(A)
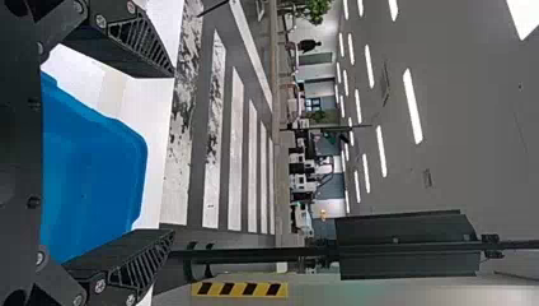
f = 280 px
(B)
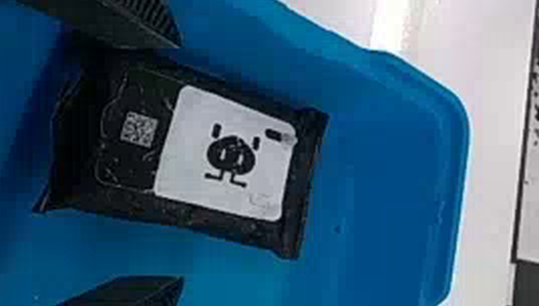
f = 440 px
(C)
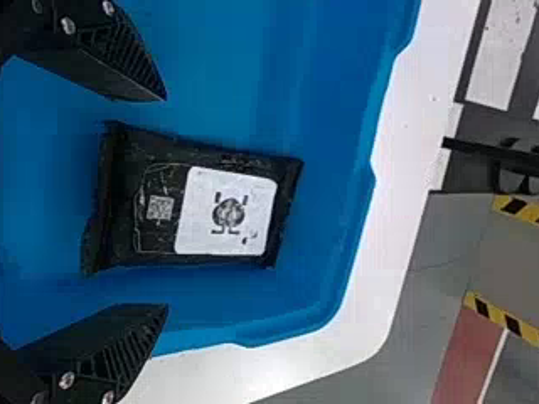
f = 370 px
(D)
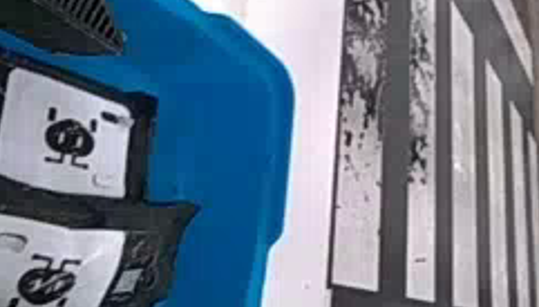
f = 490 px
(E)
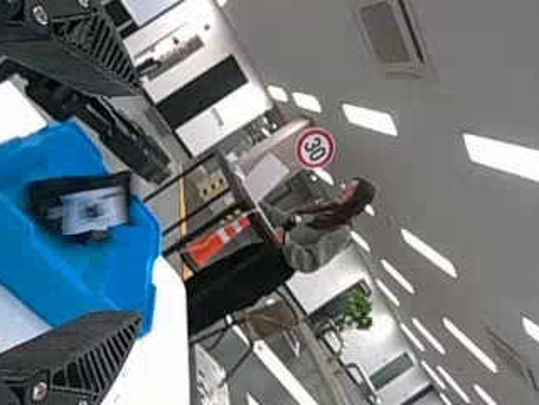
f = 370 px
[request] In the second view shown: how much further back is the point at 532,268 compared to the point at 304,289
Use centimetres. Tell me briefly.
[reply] It's 133 centimetres deeper.
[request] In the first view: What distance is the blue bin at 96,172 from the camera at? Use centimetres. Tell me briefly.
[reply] I'd say 39 centimetres.
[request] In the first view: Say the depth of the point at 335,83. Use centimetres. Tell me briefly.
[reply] The point at 335,83 sits about 951 centimetres away.
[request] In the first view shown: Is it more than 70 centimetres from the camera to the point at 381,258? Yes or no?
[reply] Yes.
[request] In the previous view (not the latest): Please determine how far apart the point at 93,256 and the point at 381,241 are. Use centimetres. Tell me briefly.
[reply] About 210 centimetres, straight-line.
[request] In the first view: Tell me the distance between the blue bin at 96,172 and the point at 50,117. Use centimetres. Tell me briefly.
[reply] Roughly 10 centimetres.
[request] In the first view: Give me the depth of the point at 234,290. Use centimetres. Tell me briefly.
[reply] Looks like 227 centimetres.
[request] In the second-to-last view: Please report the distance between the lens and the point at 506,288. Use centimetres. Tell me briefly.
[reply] 396 centimetres from the camera.
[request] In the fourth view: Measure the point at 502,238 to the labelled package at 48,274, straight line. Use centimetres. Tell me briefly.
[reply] Best guess: 437 centimetres.
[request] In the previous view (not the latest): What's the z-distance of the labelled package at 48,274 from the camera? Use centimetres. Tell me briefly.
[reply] 23 centimetres or so.
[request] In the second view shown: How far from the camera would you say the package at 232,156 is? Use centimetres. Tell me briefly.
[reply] It's roughly 23 centimetres from the lens.
